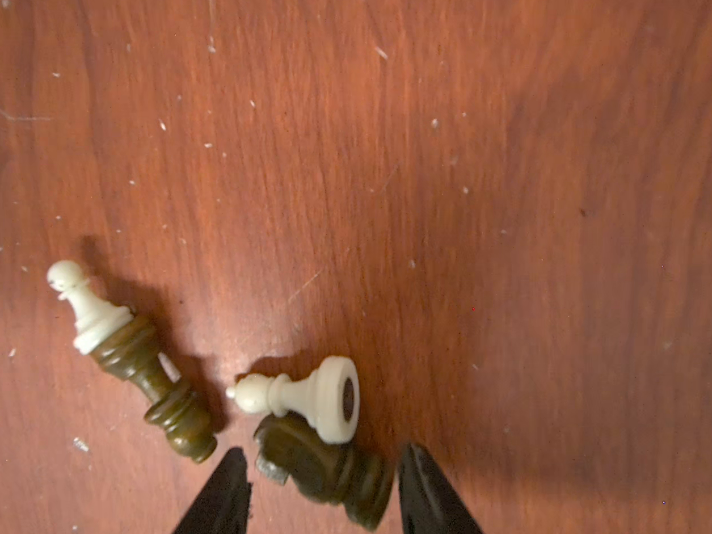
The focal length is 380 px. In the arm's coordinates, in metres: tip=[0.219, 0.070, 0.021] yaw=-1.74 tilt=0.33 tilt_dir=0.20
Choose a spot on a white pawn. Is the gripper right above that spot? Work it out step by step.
White pawn: pixel (86, 295)
Going straight down, the gripper lands at: (334, 470)
Offset right in the picture: about -0.070 m
Offset up in the picture: about 0.038 m
Picture right, in the arm's axes = (cos(yaw), sin(yaw)) = (cos(-1.74), sin(-1.74)) = (-0.168, -0.986)
Picture up, in the arm's axes = (-sin(yaw), cos(yaw)) = (0.986, -0.168)
Move = offset right * picture right + offset up * picture up = -0.070 * (-0.168, -0.986) + 0.038 * (0.986, -0.168) = (0.049, 0.063) m
New position = tip + move = (0.219, 0.070) + (0.049, 0.063) = (0.268, 0.133) m
Distance to move = sqrt(0.049^2 + 0.063^2) = 0.080 m
Lined up (within 0.02 m)? 0.080 >= 0.02, so no
